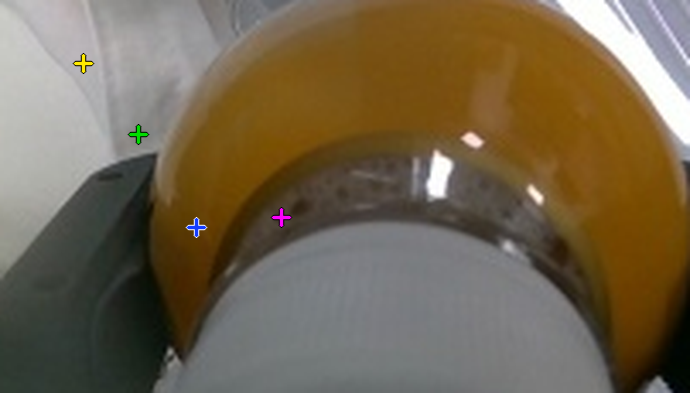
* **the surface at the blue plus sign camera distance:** 8.2 centimetres
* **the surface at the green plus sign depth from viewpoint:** 21.0 centimetres
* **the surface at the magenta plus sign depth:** 7.2 centimetres
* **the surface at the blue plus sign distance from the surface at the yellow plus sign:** 14.4 centimetres
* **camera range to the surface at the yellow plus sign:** 20.8 centimetres
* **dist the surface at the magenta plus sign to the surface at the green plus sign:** 14.9 centimetres
